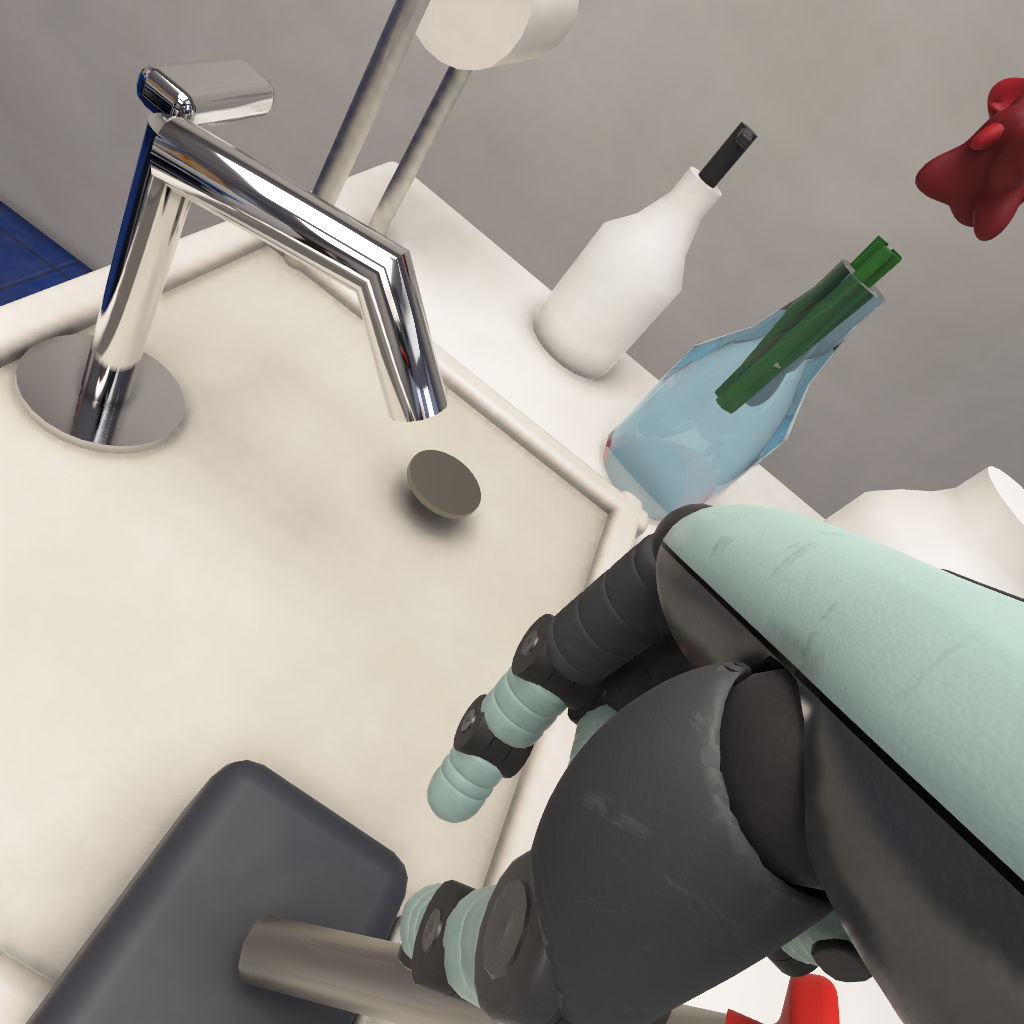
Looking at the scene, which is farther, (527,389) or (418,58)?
(418,58)

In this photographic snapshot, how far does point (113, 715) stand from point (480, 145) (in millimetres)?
1216

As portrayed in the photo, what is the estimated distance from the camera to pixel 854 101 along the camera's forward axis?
3.540 ft

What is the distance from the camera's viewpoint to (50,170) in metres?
1.57

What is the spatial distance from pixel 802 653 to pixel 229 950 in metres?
0.27

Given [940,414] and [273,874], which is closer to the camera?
[273,874]

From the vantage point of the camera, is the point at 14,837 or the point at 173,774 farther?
the point at 173,774

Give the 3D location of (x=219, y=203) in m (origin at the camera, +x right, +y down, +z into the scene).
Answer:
(-0.133, -0.140, 0.320)

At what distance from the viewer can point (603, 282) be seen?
0.77 meters

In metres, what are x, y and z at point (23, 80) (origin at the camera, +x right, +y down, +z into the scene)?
(-1.019, -0.900, 1.469)

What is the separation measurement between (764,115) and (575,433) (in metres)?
0.73

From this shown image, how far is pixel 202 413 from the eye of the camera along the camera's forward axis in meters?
0.47

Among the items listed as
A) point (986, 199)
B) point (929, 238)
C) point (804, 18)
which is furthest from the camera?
point (929, 238)

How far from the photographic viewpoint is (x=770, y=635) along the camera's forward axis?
80 millimetres

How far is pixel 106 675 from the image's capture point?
0.34m

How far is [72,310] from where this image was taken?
0.44m

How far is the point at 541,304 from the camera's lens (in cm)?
90.7

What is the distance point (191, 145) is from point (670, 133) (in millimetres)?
1061

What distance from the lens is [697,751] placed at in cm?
7.3

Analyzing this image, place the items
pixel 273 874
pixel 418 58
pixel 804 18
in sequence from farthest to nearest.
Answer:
pixel 418 58
pixel 804 18
pixel 273 874

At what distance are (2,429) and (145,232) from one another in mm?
141

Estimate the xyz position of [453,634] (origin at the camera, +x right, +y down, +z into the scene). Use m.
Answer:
(-0.040, 0.083, 0.478)

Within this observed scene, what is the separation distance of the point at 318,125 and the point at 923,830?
154.7cm
